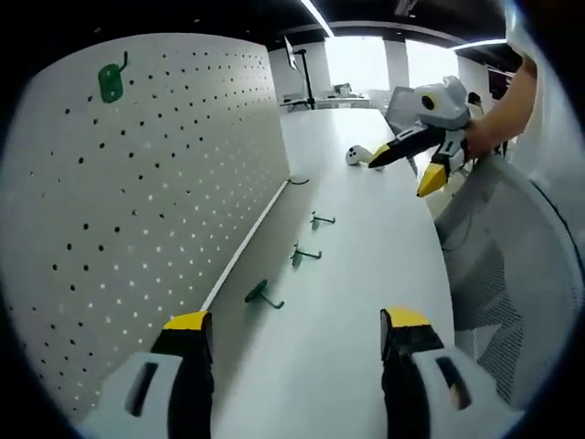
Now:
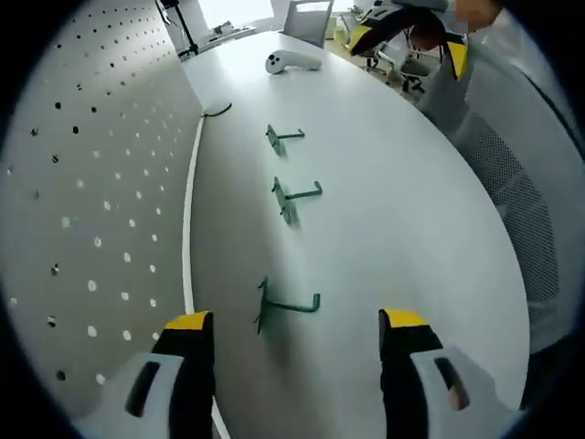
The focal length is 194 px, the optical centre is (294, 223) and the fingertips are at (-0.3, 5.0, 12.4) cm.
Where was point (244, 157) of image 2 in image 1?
[292, 223]
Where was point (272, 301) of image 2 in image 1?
[262, 293]
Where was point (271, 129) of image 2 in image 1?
[315, 210]
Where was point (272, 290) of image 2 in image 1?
[265, 288]
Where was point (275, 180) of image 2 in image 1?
[298, 241]
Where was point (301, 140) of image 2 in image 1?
[330, 225]
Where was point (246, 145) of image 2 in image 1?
[298, 216]
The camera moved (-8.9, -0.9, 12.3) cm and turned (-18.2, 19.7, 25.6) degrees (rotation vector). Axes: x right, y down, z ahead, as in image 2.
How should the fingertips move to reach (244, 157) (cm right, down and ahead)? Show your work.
In image 1: (292, 223)
Lens distortion: too large to triangulate
Estimated depth ≈ 21.6 cm
Right of the camera ≈ -6.0 cm
Down from the camera ≈ -7.8 cm
Offset = (right, down, depth) - fingertips = (-6.0, -7.8, 21.6) - (-0.3, 5.0, 12.4) = (-5.7, -12.8, 9.2) cm
Between the fingers? no
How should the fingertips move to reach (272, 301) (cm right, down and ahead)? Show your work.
In image 1: (262, 293)
Lens distortion: small
Corrected for the turn = (262, 293) rotated by (18.2, -19.7, -25.6) degrees = (216, 255)
Shift in x = 216 - 272 = -56 px
Pixels from centre = 216 - 294 = -78 px
Depth = (focal length * move right - pixels from centre * move ahead) / shift = (194 * (-8.9) - (-78) * 12.3) / (-56) = (-1726.6 - (-959.4)) / (-56) = -767.2 / (-56) = 13.7 cm
Right of the camera ≈ -1.7 cm
Down from the camera ≈ 5.9 cm
Offset = (right, down, depth) - fingertips = (-1.7, 5.9, 13.7) - (-0.3, 5.0, 12.4) = (-1.4, 0.9, 1.3) cm
Between the fingers? maybe
